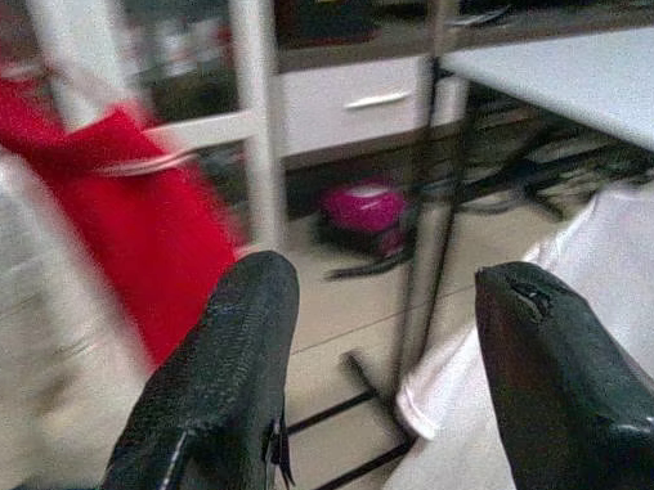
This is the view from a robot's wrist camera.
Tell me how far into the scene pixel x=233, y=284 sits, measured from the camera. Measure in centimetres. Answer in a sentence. Pixel x=233, y=284 lies at roughly 8cm from the camera.
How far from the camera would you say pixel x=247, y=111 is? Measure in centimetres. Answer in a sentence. In this image, the depth of pixel x=247, y=111 is roughly 116cm.
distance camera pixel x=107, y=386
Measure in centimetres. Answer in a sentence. Pixel x=107, y=386 appears at a camera distance of 51cm.
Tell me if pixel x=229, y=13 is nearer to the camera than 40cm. no
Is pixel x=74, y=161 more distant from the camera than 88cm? no
